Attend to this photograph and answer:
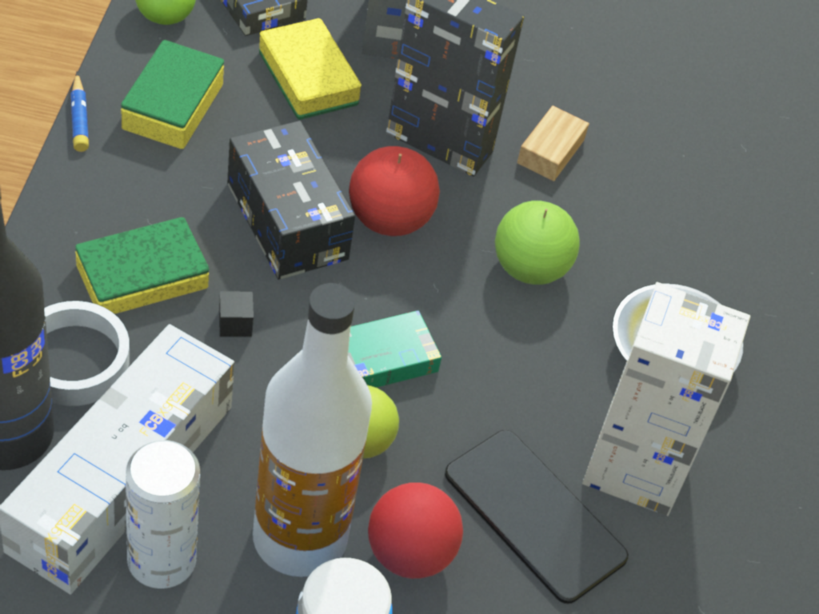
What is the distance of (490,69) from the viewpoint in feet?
4.916

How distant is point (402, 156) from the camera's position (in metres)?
1.507

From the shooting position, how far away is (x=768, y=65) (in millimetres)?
1756

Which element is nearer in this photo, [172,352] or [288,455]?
[288,455]

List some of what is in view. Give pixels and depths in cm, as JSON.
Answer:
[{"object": "sponge", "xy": [309, 69], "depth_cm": 162.8}]

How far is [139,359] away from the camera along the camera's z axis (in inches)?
52.92

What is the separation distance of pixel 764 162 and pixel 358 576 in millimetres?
694

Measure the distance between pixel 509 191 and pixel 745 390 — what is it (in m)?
0.296

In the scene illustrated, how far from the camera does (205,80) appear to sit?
159.4cm

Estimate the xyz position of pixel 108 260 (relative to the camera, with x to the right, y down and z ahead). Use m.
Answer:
(-0.261, -0.041, 1.453)

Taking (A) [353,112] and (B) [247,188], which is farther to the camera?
(A) [353,112]

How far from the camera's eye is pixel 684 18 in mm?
1786

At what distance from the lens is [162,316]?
1457mm

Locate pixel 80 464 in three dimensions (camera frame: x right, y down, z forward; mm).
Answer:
(-250, 120, 1277)

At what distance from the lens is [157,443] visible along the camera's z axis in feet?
3.995

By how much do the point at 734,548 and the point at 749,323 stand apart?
0.242m

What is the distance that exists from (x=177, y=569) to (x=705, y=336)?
1.432 ft
